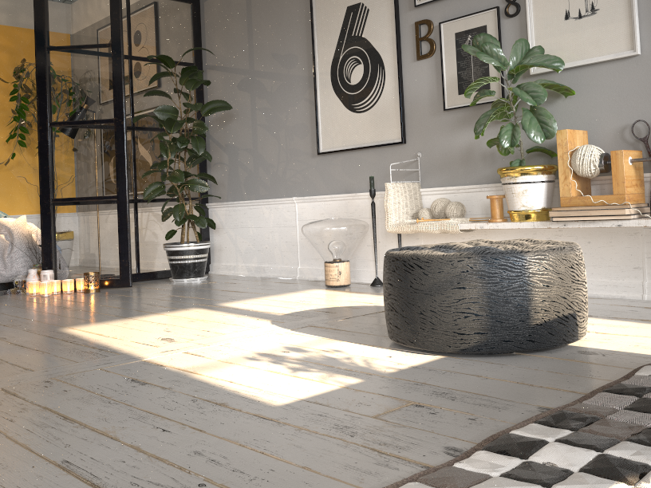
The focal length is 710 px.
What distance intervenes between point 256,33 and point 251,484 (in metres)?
4.59

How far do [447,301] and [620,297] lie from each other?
4.98 ft

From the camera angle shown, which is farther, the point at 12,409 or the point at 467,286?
the point at 467,286

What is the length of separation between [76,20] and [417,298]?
3889 mm

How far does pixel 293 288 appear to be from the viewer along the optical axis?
4.60 meters

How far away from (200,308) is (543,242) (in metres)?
2.01

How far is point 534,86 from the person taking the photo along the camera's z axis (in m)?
3.28

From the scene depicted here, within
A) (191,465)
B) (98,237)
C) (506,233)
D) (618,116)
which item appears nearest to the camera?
(191,465)

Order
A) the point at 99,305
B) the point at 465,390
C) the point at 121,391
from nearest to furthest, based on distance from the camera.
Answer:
the point at 465,390
the point at 121,391
the point at 99,305

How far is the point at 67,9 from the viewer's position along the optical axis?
5079 millimetres

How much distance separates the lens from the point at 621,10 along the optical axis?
327cm

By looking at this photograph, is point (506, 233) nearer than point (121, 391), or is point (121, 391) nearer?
point (121, 391)

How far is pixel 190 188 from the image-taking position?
5.27 metres

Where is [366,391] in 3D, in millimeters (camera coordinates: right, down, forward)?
(114, 403, 1985)

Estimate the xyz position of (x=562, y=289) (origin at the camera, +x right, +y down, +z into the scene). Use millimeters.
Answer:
(777, 150, 2309)

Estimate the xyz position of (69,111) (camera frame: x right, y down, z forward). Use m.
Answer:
(-1.86, -0.96, 5.12)

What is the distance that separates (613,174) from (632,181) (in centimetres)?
10

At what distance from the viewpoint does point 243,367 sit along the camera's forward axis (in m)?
2.37

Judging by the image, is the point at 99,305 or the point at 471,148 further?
the point at 99,305

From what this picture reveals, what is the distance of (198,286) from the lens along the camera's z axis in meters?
5.03

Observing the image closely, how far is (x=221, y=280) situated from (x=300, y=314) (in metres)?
2.08

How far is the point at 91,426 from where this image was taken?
5.93 feet

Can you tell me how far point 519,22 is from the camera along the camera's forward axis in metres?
3.71
